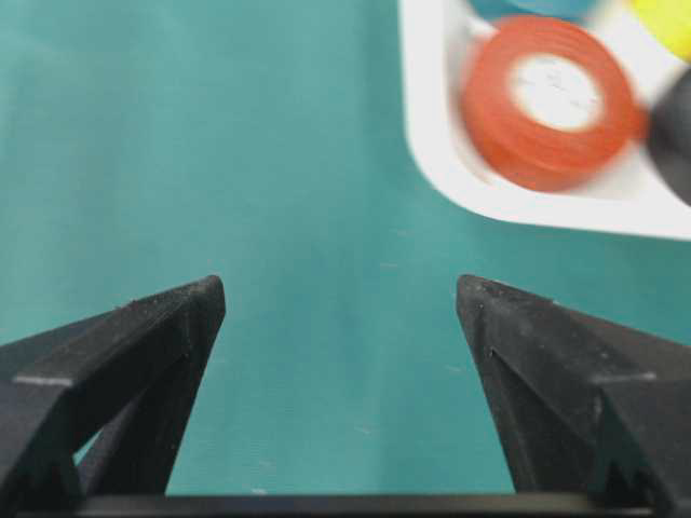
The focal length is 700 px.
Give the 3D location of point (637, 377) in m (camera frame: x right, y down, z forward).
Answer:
(0.036, 0.013, 0.086)

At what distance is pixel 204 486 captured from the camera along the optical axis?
230 millimetres

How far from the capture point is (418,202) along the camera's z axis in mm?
282

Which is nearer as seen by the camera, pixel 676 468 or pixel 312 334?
pixel 676 468

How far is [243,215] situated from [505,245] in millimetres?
105

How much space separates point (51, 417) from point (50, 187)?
0.203m

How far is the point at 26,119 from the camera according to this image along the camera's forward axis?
0.883 feet

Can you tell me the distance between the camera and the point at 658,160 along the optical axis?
0.298 meters

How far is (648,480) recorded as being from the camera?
0.071 meters

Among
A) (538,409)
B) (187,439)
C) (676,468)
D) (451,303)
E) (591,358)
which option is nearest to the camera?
(676,468)

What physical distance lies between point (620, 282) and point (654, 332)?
2.4cm

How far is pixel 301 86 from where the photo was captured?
0.963ft

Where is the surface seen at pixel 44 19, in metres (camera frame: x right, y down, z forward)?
(-0.121, -0.102, 0.287)

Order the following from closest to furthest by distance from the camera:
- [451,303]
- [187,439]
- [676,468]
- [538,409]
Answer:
[676,468] → [538,409] → [187,439] → [451,303]

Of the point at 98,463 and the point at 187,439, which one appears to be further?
the point at 187,439

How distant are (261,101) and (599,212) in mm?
139

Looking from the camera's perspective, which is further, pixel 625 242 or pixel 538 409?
pixel 625 242

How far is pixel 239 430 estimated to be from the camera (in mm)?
239

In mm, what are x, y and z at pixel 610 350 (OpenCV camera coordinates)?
(36, 11, 94)

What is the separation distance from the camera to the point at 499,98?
0.279 metres

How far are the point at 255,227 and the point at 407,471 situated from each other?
105 millimetres

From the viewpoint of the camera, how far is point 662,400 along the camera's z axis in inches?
3.17

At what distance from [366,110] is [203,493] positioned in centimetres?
16.4
